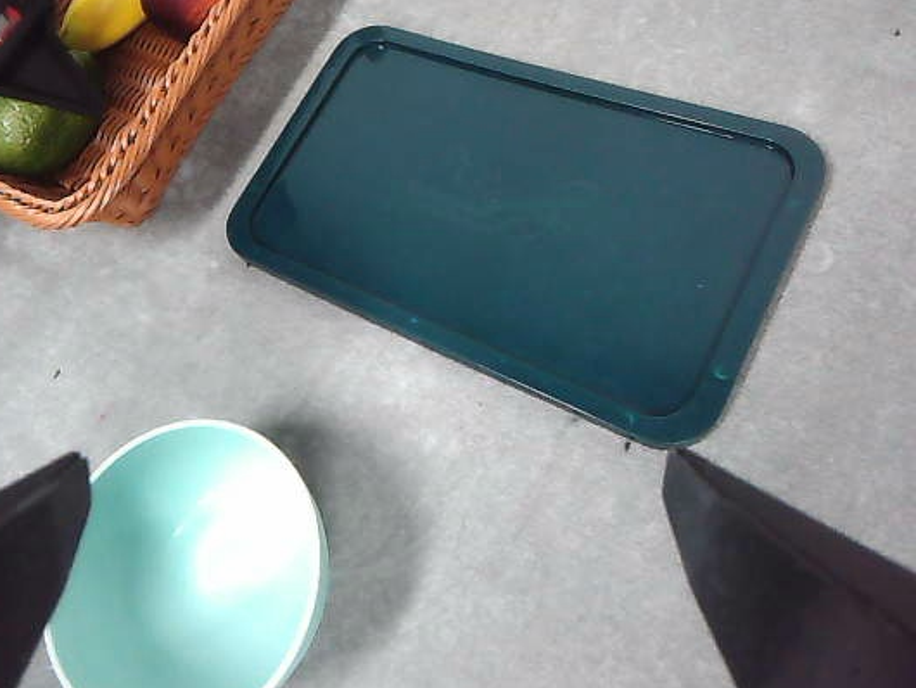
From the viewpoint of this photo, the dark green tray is 38.6 centimetres away.
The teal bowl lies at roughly 36.6 centimetres from the camera.
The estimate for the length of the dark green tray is 27.4 centimetres.
